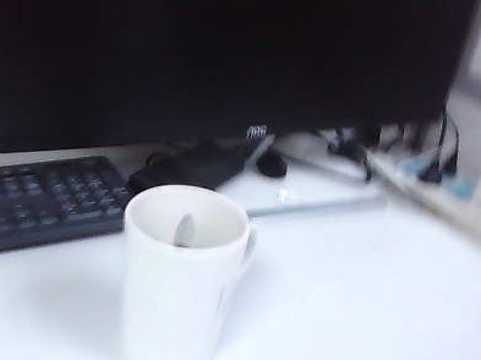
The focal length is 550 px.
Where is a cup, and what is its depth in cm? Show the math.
Location: (176, 284)
Opposite edges: (125, 279), (235, 284)
Size in the image = sqrt((235 - 125)^2 + (284 - 279)^2) = 110 px
Physical size ≈ 7.5 cm
Depth = focal length * physical size / size in the image = 550 * 7.5 / 110 = 37.5 cm
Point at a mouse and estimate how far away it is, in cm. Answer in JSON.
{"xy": [272, 164], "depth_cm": 72.6}
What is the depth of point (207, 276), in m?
0.35
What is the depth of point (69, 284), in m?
0.49
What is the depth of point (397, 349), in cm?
47.5
